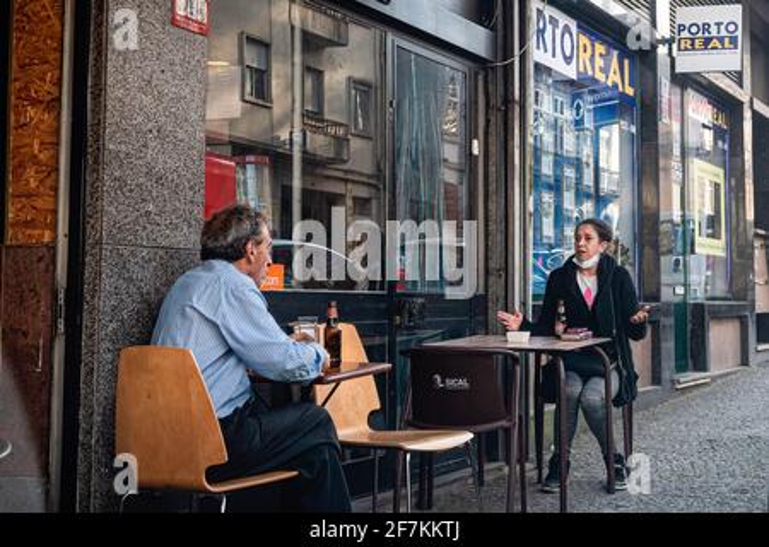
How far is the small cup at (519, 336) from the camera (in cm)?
564.8
